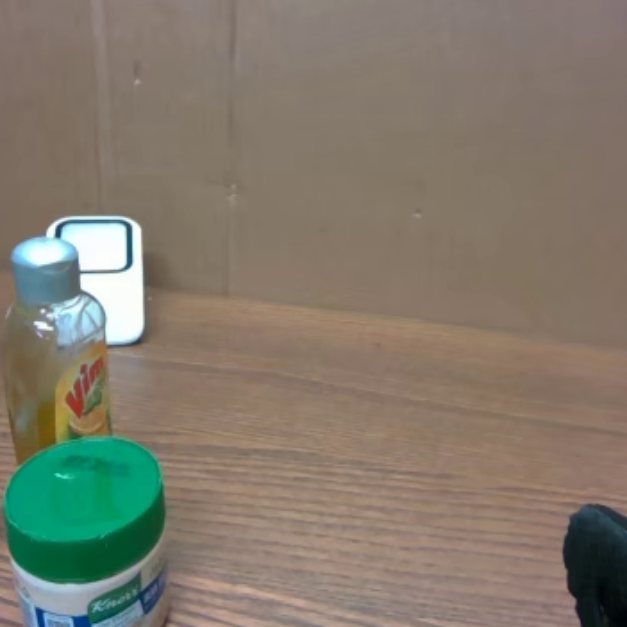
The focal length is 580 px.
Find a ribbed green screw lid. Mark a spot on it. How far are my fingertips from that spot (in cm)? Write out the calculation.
Where the fingertips would meet: at (288, 531), depth ≈ 9.5 cm
Ribbed green screw lid: at (86, 511), depth ≈ 23.5 cm
Ahead = object depth − fingertip depth = 23.5 − 9.5 = 14.0 cm
Right of the fingertips ≈ -8.2 cm
Down from the fingertips ≈ 4.4 cm
Straight-line distance = √(ahead² + right² + down²) = √(14.0² + (-8.2)² + 4.4²) = 16.8 cm
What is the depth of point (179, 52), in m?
0.556
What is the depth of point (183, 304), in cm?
62.3
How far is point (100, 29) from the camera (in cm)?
56.2
